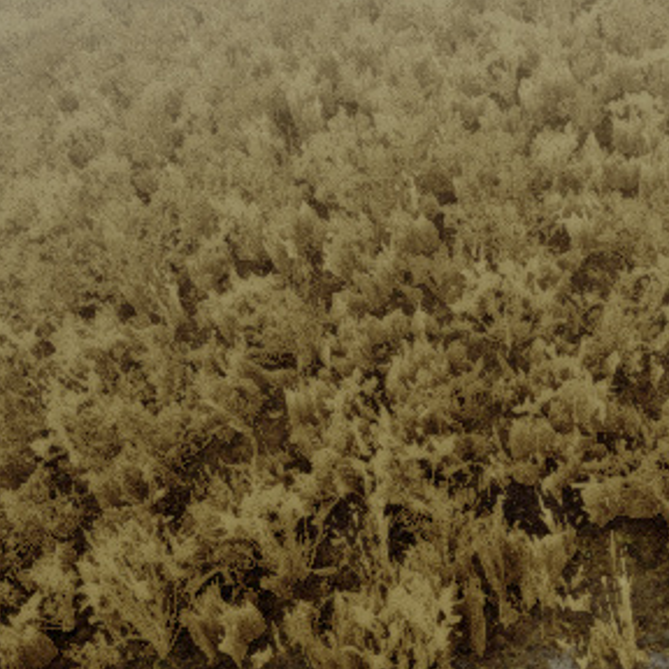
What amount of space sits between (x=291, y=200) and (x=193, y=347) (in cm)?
128

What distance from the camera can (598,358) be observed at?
4249 millimetres

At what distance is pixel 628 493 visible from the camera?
3.73m

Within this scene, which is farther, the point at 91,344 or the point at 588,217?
the point at 91,344

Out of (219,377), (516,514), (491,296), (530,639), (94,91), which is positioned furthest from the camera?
(94,91)

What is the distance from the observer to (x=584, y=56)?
20.2ft

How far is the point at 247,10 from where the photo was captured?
7.72m

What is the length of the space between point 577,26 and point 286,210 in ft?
9.98

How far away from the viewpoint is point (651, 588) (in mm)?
3575

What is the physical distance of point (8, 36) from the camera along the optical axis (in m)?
9.21

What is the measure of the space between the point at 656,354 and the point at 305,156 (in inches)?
118

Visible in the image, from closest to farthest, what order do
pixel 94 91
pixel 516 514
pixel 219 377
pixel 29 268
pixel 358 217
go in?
1. pixel 516 514
2. pixel 219 377
3. pixel 358 217
4. pixel 29 268
5. pixel 94 91

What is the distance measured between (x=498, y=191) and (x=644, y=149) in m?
1.24

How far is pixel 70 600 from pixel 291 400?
58.1 inches

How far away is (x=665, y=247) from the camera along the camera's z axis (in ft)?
14.7

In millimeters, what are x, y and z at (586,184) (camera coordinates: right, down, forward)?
(1742, -1032, 4845)

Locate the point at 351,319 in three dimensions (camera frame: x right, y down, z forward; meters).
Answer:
(0.13, -0.13, 4.78)

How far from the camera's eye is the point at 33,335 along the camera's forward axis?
5.36 meters

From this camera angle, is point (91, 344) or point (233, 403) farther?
point (91, 344)

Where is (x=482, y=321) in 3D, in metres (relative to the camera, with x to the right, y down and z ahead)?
(0.91, -0.10, 4.52)

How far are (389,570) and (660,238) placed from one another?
7.89ft

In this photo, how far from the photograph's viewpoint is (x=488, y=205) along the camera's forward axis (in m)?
4.65

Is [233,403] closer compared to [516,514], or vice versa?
[516,514]
